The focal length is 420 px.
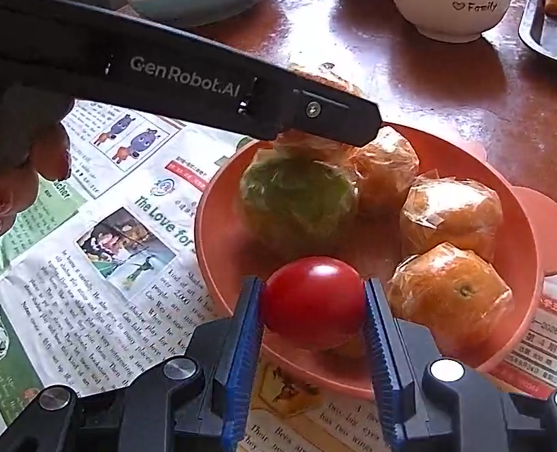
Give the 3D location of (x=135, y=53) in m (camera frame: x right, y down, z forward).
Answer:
(-0.031, -0.036, 0.080)

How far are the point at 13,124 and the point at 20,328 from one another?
14.3 cm

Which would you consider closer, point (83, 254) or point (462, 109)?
point (83, 254)

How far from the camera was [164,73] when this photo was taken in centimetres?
8.5

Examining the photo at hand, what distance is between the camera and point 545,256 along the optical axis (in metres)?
0.14

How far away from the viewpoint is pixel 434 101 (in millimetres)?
261

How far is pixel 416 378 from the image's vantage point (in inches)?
3.07

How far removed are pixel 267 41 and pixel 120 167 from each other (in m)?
0.18

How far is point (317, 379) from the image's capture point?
0.13 m

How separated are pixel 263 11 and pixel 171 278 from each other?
331 mm

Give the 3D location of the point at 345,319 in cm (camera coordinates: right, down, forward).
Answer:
(1.8, 2.6, 11.2)

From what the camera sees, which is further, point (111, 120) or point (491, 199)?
point (111, 120)

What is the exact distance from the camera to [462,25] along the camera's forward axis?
279mm

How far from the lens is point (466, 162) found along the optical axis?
0.19 meters

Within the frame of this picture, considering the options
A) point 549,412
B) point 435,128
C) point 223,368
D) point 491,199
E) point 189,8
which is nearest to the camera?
point 549,412

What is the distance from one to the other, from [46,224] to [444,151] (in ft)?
0.80

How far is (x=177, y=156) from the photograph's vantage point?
0.26m

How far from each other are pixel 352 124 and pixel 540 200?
0.10 metres

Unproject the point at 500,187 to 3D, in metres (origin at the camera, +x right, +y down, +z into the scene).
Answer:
(0.101, -0.016, 0.172)

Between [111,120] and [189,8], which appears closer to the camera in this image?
[111,120]

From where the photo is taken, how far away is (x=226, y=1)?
0.38 meters

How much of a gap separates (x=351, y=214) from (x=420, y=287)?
46 mm

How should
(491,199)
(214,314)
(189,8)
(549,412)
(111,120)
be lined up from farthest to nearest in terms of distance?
(189,8), (111,120), (214,314), (491,199), (549,412)
